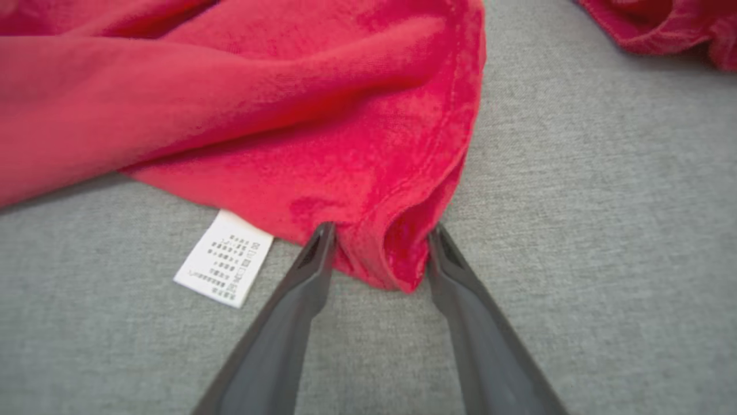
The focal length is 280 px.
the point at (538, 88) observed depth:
4.9 in
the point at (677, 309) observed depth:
3.2 in
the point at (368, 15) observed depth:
5.2 in
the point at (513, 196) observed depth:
4.0 in
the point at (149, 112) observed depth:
4.3 in
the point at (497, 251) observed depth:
3.7 in
